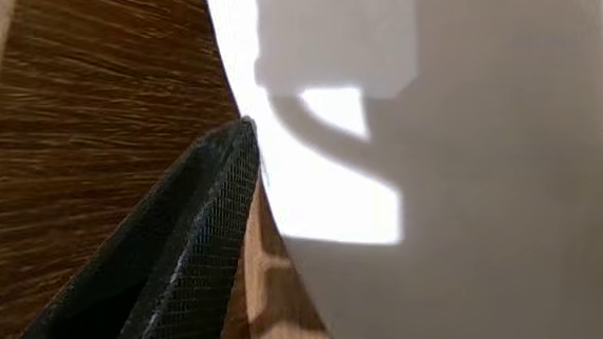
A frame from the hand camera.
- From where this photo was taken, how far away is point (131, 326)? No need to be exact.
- 8 centimetres.
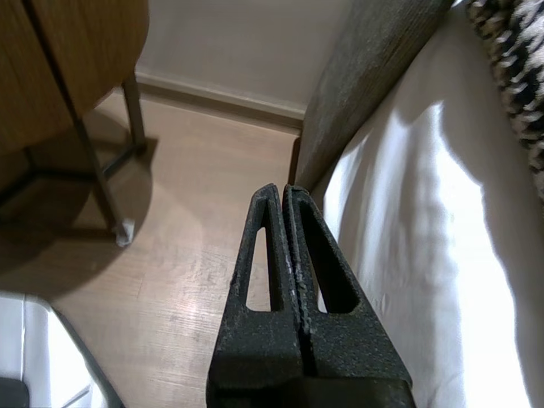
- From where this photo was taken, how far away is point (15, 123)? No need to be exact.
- 33 centimetres.
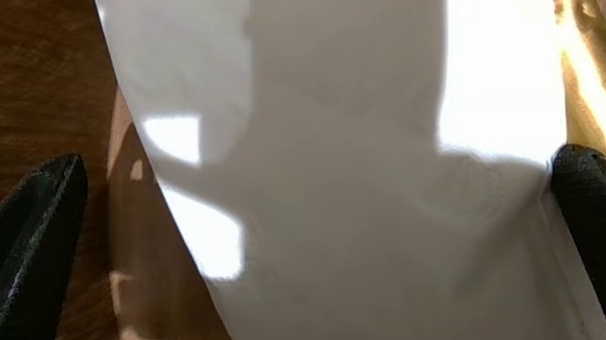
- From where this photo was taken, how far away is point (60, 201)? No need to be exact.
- 9 centimetres.
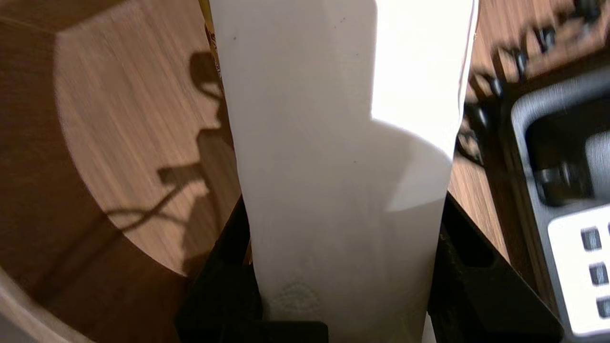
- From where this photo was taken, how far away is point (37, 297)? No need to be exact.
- 19 centimetres.
